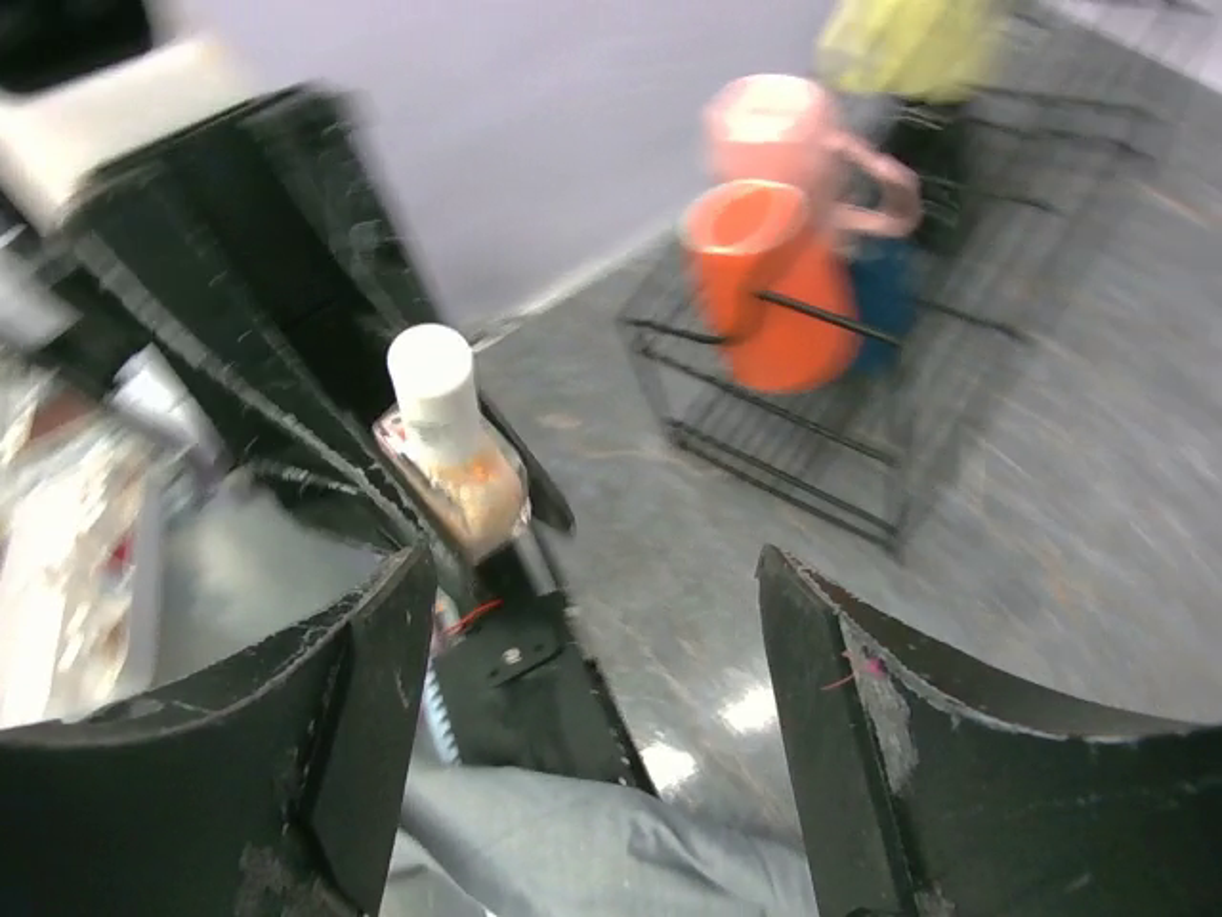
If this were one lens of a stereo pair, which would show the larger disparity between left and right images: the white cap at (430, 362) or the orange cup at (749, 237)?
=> the white cap
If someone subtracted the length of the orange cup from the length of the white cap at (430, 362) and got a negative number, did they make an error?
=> no
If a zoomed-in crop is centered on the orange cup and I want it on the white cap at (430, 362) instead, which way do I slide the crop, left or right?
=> left
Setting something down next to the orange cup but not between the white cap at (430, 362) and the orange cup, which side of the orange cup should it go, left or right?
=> right
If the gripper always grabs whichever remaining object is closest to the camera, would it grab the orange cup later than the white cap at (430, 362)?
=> yes
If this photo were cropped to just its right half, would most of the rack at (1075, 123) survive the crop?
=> yes
